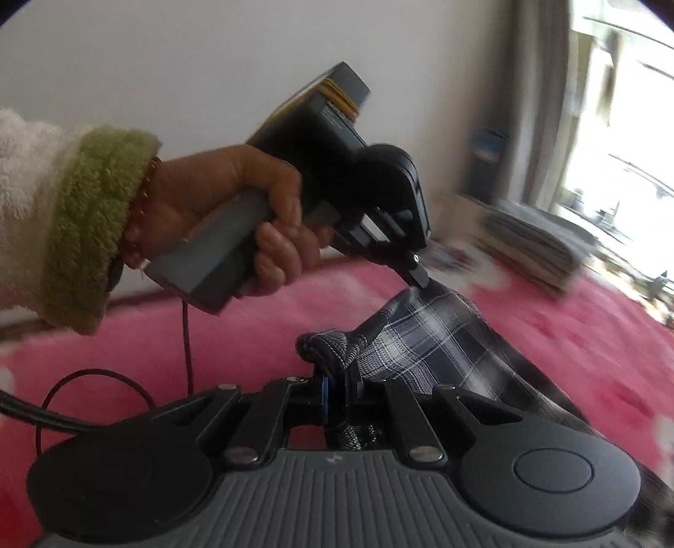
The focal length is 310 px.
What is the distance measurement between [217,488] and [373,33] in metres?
1.23

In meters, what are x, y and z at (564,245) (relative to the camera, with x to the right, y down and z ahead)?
(0.391, -0.075, 0.426)

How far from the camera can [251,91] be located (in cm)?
78.3

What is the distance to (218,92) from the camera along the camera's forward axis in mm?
736

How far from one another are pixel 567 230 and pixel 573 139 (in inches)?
55.34

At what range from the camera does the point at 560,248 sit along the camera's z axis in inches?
16.97

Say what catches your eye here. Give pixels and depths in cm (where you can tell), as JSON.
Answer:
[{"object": "pink blanket", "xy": [569, 337], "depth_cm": 36.5}, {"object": "dark plaid shirt", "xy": [426, 342]}]

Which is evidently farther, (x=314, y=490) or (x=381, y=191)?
(x=381, y=191)

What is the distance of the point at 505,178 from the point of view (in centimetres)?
127.6

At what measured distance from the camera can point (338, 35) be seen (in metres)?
0.79

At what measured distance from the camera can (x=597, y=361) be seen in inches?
12.92

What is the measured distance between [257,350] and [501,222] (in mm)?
478

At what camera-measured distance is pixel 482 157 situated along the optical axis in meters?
1.32

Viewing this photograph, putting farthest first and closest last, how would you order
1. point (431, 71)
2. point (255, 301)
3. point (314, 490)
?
point (431, 71) > point (255, 301) > point (314, 490)

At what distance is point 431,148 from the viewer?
126.5 cm

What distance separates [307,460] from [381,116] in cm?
122.7

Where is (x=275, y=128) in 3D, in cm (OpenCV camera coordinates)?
(-3.5, -9.6, 16.8)

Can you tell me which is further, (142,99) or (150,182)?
(142,99)
